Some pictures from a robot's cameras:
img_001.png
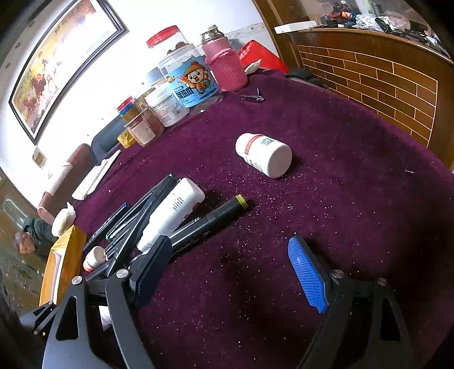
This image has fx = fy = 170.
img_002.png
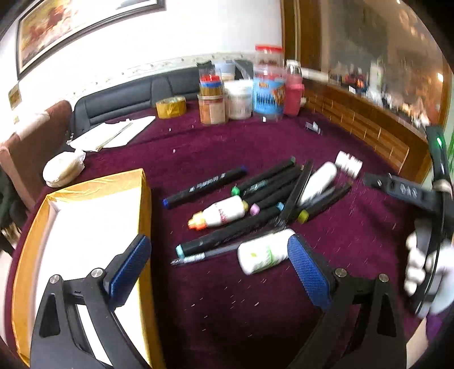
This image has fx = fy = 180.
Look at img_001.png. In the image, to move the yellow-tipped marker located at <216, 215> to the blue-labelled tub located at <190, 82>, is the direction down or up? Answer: Up
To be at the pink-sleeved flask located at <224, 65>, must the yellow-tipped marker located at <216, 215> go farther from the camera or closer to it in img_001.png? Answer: Farther
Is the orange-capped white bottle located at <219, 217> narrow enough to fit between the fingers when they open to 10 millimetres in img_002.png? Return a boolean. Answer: False
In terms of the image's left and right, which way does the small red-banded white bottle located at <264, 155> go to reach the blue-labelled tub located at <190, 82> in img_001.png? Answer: Left
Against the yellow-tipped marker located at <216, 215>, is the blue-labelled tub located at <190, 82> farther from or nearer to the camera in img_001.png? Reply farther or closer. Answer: Farther
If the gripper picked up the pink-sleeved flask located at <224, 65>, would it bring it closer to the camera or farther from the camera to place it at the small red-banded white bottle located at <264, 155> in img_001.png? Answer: Closer
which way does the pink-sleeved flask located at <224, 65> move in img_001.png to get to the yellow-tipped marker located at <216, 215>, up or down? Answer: Down
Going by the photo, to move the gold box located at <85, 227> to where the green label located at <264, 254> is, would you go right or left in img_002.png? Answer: Right
